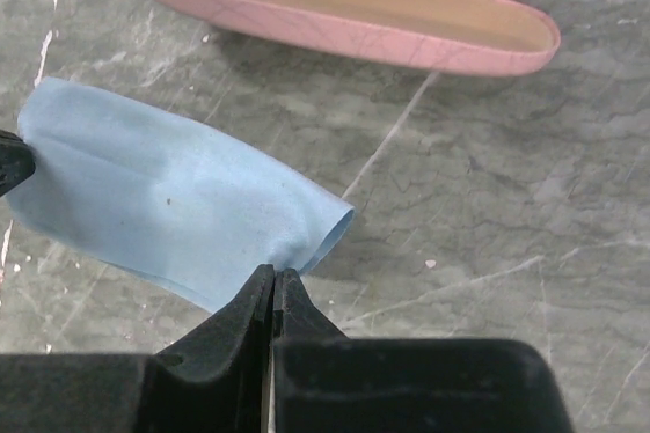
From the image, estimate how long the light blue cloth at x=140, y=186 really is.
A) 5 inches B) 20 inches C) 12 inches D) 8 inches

A)

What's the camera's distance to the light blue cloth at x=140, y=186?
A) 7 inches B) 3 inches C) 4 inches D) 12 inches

A)

